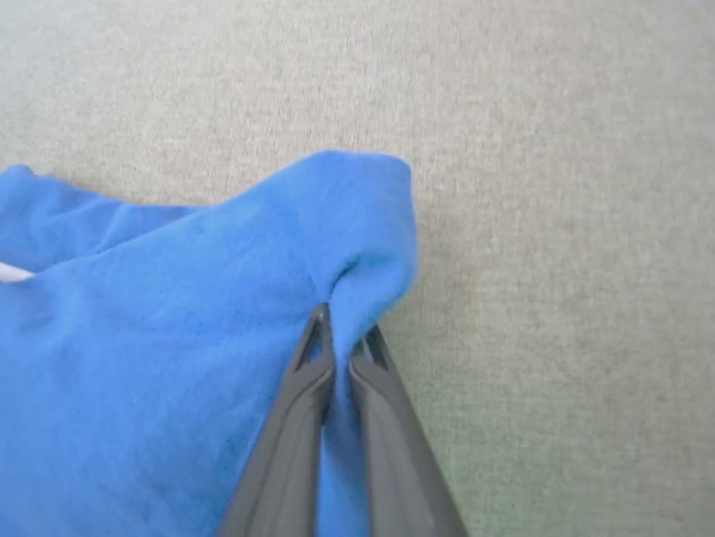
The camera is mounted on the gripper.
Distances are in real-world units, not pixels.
The distance of the spot at [564, 204] from the spot at [91, 140] is about 24.4 cm.
Ranking the spot at [564, 204] and the spot at [90, 125] by depth, the farther comes out as the spot at [90, 125].
Of the spot at [77, 464] and the spot at [707, 194], the one nearer the lens is the spot at [77, 464].
In this image, the spot at [91, 140] is behind the spot at [269, 454] by roughly 13.8 cm.
